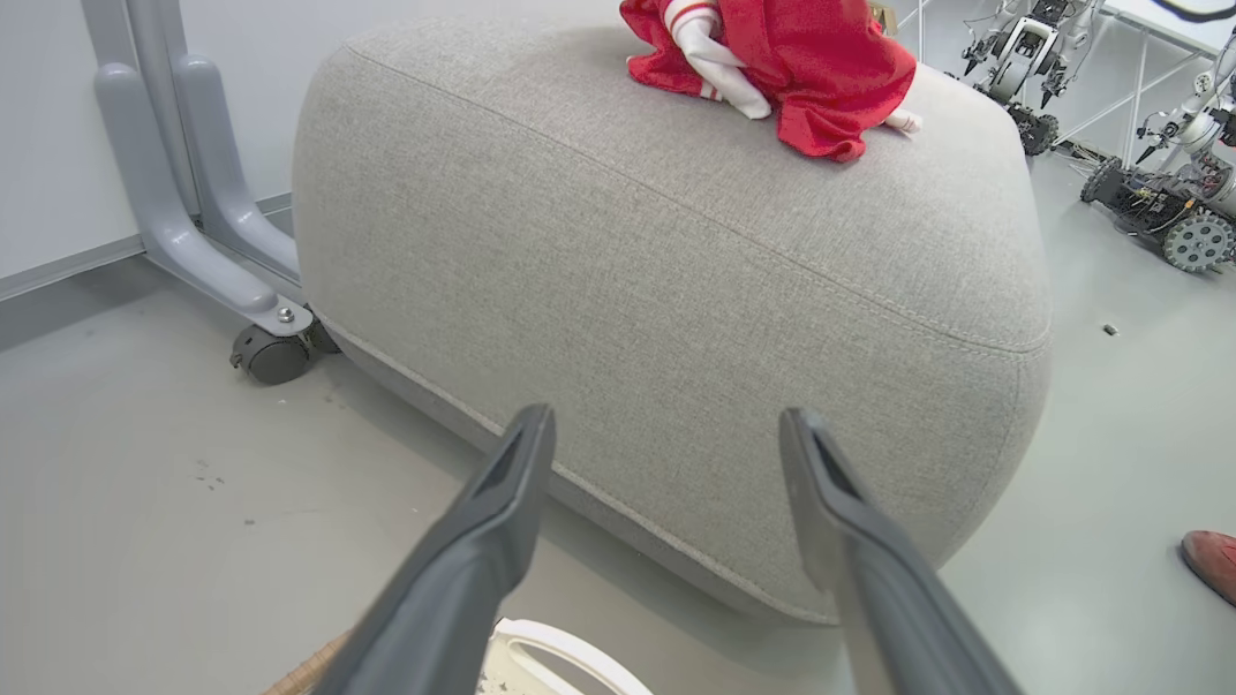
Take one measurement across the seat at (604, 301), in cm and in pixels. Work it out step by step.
True size ≈ 52.9 cm
Edge pixels: (299, 252), (1051, 374)
Size in the image = sqrt((1051 - 299)^2 + (374 - 252)^2) = 762 px
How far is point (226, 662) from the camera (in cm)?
37.2
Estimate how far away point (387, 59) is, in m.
0.369
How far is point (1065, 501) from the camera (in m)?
0.751
